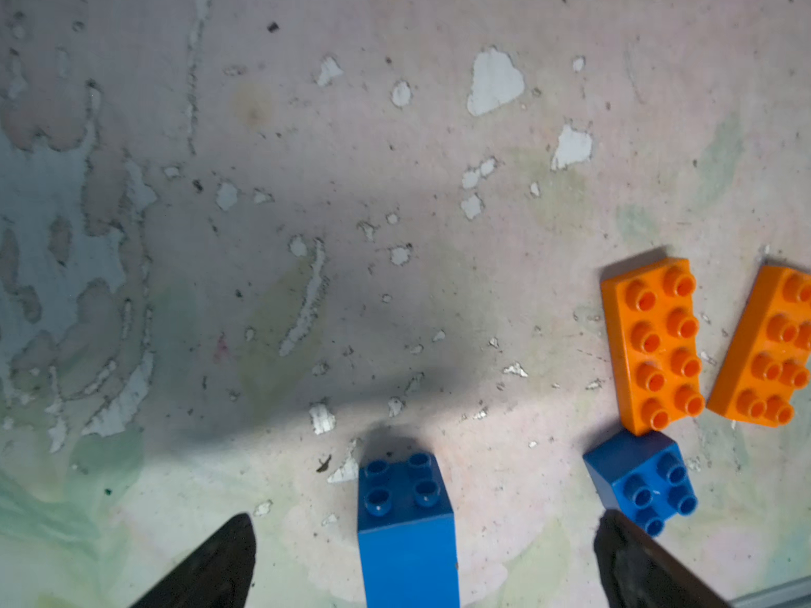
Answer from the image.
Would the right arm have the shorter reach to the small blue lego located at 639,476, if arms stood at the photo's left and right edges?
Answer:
yes
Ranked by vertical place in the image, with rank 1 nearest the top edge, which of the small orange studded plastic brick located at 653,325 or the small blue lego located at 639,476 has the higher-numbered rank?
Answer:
the small blue lego
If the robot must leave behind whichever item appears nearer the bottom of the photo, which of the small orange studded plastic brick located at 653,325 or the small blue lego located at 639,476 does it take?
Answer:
the small orange studded plastic brick
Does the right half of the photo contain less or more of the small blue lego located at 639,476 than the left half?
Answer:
more
